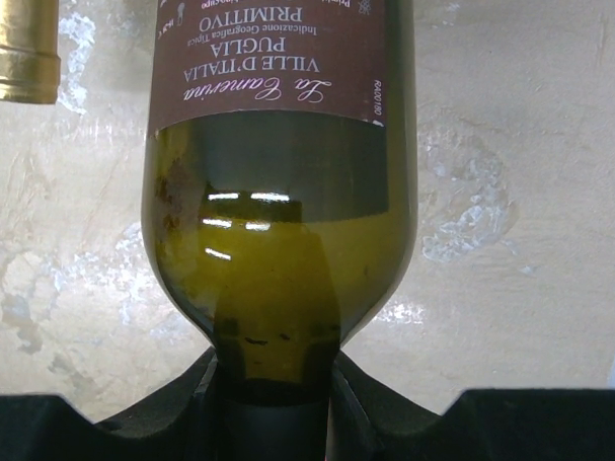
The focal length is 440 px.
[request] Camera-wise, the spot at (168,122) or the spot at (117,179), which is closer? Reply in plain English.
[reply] The spot at (168,122) is closer to the camera.
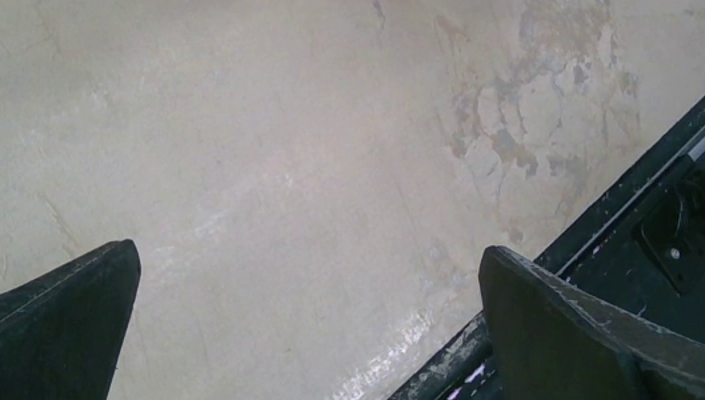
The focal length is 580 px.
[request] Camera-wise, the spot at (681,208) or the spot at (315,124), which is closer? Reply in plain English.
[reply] The spot at (315,124) is closer to the camera.
